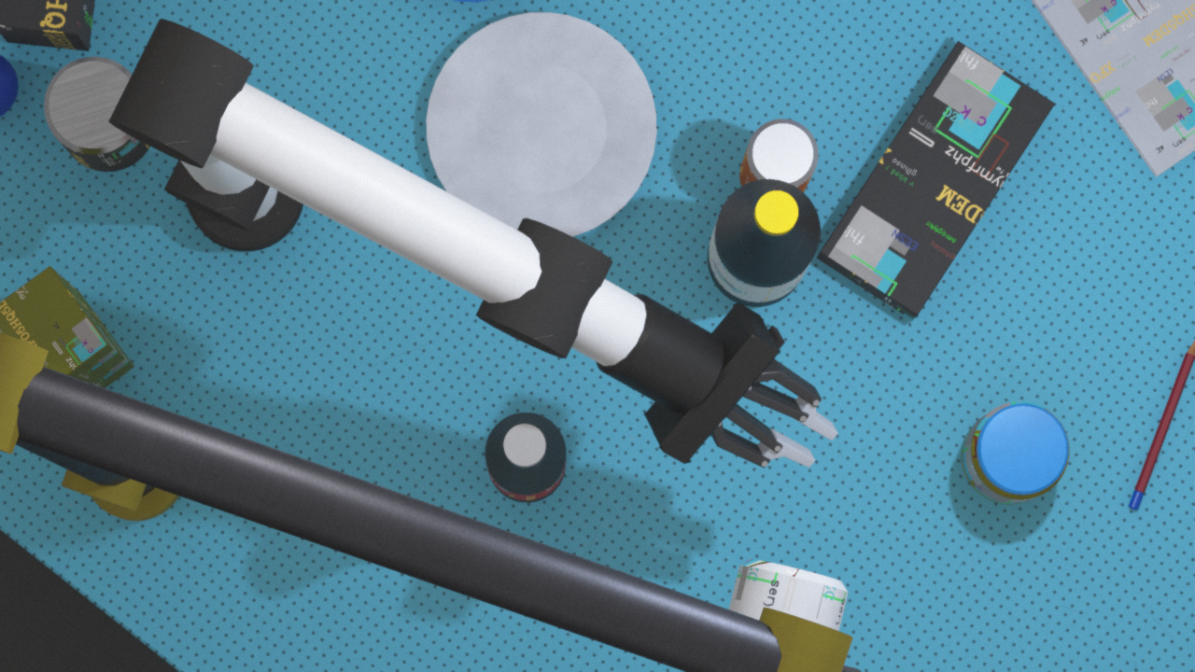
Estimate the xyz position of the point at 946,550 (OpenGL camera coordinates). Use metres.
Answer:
(0.268, -0.164, -3.212)

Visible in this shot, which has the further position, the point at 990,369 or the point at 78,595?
the point at 78,595

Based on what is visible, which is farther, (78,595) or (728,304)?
(78,595)

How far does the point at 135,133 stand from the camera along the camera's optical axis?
2710 mm

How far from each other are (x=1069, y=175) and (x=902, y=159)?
0.458ft

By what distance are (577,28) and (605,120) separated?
0.244 feet

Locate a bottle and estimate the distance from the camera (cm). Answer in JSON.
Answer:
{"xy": [526, 457], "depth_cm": 298.4}

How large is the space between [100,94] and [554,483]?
1.466 feet

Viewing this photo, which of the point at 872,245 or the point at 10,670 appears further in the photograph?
the point at 10,670

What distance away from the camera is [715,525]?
3212 mm

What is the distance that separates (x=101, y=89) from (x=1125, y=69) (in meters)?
0.787

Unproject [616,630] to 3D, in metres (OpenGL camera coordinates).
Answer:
(0.011, -0.177, -2.512)

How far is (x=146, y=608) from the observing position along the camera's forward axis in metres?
3.202

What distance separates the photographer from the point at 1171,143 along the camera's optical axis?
323.3 centimetres

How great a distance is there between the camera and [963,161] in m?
3.197

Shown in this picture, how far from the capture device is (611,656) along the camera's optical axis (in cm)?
320.3

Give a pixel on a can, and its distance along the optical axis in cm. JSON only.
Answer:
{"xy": [89, 112], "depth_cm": 312.5}

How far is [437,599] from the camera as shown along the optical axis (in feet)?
10.515

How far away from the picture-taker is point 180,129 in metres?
2.688
